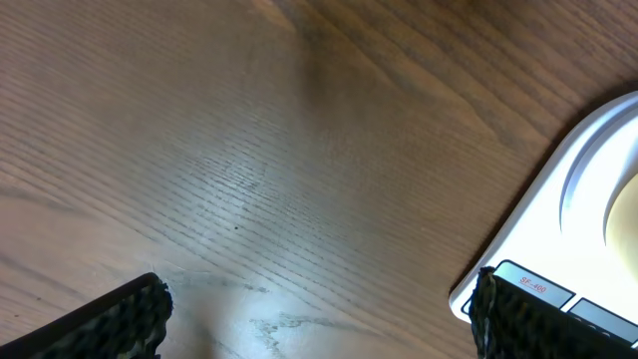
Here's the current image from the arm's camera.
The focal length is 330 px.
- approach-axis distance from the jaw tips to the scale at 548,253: 113 millimetres
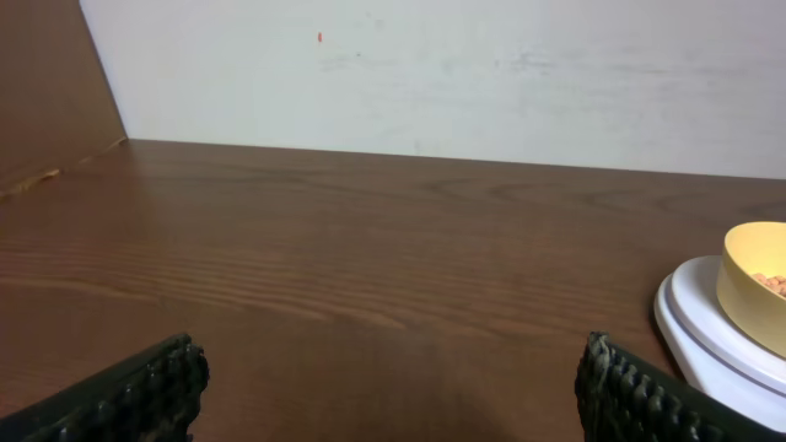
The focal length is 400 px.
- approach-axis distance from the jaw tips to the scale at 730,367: 119 millimetres
